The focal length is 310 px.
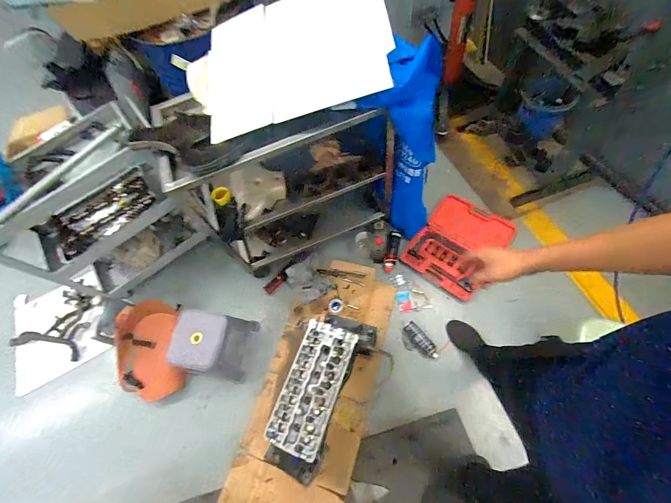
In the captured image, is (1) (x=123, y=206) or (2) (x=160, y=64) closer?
(2) (x=160, y=64)

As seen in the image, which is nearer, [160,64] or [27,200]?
[27,200]

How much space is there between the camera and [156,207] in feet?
5.009

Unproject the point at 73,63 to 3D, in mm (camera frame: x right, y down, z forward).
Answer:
(-1212, -870, 1414)

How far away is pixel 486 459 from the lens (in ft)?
3.863

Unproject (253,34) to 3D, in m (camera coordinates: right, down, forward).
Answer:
(-0.317, -0.841, 1.185)

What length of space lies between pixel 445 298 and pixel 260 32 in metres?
1.399

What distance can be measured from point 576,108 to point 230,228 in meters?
1.628

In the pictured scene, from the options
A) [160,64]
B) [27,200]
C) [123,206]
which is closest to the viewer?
[27,200]

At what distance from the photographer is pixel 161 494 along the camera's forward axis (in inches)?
49.50

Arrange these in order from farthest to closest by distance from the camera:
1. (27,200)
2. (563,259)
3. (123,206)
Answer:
(123,206)
(27,200)
(563,259)

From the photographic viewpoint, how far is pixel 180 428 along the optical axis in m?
1.330

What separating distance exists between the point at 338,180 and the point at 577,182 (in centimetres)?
136.0

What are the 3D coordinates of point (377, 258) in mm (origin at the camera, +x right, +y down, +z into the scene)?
(220, 38, 1617)

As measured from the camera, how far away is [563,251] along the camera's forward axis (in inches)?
21.66

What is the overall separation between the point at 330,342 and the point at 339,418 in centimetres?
39.5

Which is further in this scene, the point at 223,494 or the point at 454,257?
the point at 454,257

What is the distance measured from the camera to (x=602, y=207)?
1.612 m

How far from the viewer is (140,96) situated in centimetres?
121.3

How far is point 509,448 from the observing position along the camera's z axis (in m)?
1.173

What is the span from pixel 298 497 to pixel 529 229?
166.5 centimetres

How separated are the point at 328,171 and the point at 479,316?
0.966 meters

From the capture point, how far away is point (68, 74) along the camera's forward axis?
1450mm
